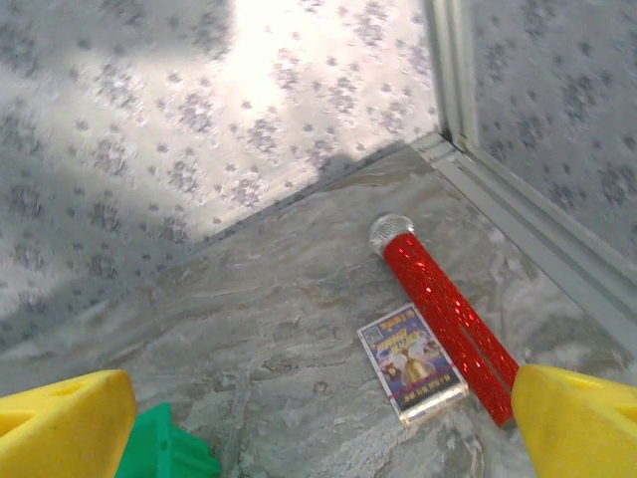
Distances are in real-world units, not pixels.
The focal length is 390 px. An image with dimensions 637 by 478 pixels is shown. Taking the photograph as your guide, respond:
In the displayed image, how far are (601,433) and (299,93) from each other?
0.474 metres

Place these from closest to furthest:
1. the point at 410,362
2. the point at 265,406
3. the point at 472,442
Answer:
the point at 472,442, the point at 410,362, the point at 265,406

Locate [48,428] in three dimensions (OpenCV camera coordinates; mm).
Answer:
(-47, 32, 66)

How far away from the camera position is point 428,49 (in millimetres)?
496

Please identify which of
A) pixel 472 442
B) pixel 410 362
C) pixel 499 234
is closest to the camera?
pixel 472 442

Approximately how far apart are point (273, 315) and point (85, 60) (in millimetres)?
331

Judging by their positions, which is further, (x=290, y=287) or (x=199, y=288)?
(x=199, y=288)

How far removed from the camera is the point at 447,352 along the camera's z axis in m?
0.319

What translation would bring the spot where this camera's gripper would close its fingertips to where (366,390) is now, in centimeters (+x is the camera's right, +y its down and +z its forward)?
(4.0, 9.8, 24.8)

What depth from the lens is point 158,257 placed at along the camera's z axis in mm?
566

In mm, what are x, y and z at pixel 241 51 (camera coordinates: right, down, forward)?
(-88, -211, 434)

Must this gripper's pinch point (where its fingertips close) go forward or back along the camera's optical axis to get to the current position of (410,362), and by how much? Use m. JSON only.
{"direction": "forward", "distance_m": 0.232}

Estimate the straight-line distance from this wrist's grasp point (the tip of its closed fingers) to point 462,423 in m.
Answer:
0.256

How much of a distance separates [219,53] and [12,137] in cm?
24.3

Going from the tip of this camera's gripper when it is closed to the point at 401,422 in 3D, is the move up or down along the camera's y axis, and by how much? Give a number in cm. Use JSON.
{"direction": "down", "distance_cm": 10.9}

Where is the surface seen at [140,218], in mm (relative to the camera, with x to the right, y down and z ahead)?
(-241, -28, 521)

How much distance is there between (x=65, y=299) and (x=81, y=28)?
37.4cm

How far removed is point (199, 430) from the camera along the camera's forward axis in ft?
1.215

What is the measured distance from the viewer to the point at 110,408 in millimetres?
84

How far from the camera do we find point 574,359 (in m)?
0.300

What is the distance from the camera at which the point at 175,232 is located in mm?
549

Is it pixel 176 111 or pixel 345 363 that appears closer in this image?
pixel 345 363

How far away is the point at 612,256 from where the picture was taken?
38.8 cm

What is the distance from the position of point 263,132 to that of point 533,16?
12.35 inches

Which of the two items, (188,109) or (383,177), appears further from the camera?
(383,177)

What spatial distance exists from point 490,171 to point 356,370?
314 millimetres

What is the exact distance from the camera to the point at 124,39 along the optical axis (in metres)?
0.395
